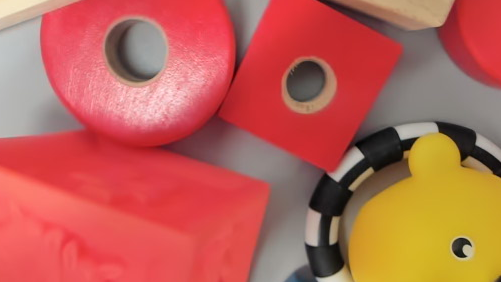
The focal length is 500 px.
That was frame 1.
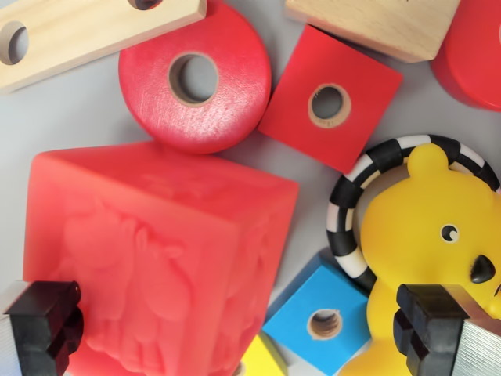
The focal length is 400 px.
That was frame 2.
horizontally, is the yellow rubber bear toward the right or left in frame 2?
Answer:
Right.
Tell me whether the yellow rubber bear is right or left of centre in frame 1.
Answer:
Right.
